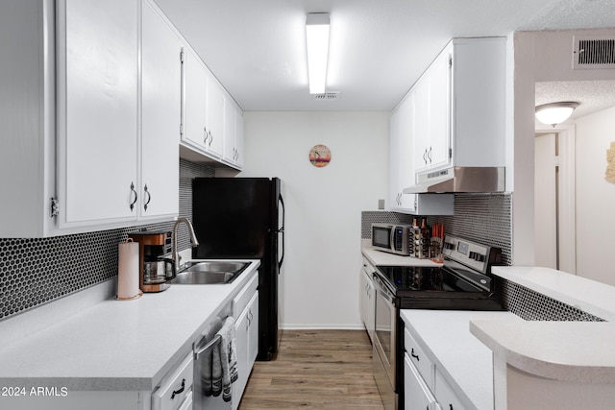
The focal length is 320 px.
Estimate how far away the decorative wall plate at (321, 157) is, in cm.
358.6
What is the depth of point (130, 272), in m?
1.73
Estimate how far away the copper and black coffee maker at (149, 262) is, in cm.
185.7
